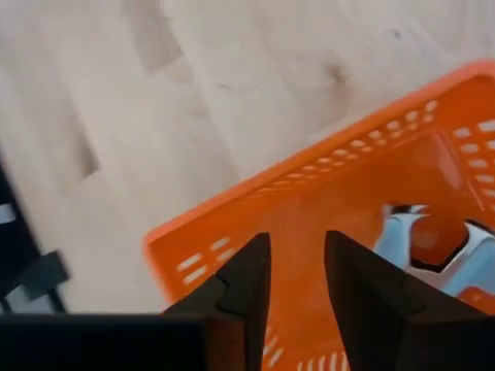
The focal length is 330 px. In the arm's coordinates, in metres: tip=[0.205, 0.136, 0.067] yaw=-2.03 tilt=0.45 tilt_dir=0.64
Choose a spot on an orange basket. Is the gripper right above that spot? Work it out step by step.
Orange basket: at (366, 196)
Going straight down, the gripper lands at: (339, 201)
Error right in the image ≈ 0.014 m
Error up in the image ≈ 0.004 m
Image right, in the arm's axes = (cos(yaw), sin(yaw)) = (cos(-2.03), sin(-2.03)) = (-0.443, -0.896)
Image up, in the arm's axes = (-sin(yaw), cos(yaw)) = (0.896, -0.443)
Move = error right × image right + error up × image up = 0.014 × (-0.443, -0.896) + 0.004 × (0.896, -0.443) = (-0.003, -0.014) m
New position = tip + move = (0.205, 0.136) + (-0.003, -0.014) = (0.202, 0.122) m
Length of the move = √((-0.003)² + (-0.014)²) = 0.014 m
Lined up (within 0.02 m)? 0.014 < 0.02, so yes
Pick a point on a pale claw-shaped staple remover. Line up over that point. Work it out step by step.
Pale claw-shaped staple remover: at (479, 269)
Going straight down, the gripper lands at: (339, 201)
Error right in the image ≈ 0.063 m
Error up in the image ≈ -0.021 m
Image right, in the arm's axes = (cos(yaw), sin(yaw)) = (cos(-2.03), sin(-2.03)) = (-0.443, -0.896)
Image up, in the arm's axes = (-sin(yaw), cos(yaw)) = (0.896, -0.443)
Move = error right × image right + error up × image up = 0.063 × (-0.443, -0.896) + (-0.021) × (0.896, -0.443) = (-0.047, -0.047) m
New position = tip + move = (0.205, 0.136) + (-0.047, -0.047) = (0.158, 0.089) m
Length of the move = √((-0.047)² + (-0.047)²) = 0.066 m
Lined up before moving (within 0.02 m)? 0.066 ≥ 0.02, so no
